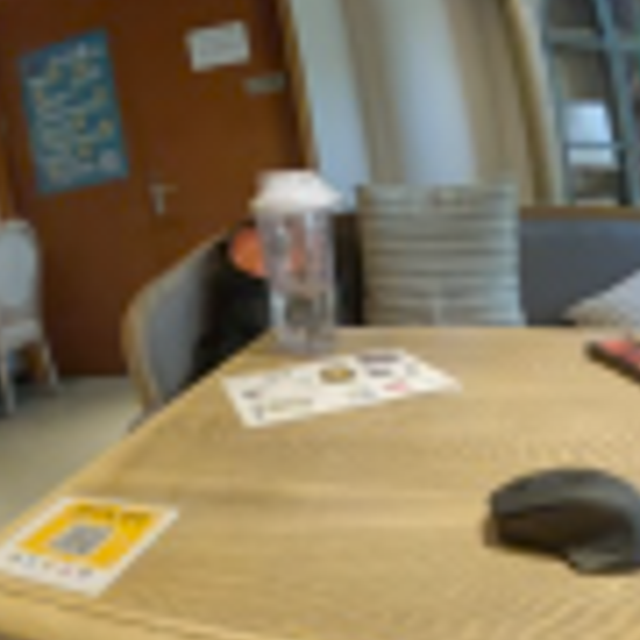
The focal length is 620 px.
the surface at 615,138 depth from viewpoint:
2.38 metres
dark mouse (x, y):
579,522
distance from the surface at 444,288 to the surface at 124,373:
2.57 metres
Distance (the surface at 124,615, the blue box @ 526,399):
Can't see any blue box
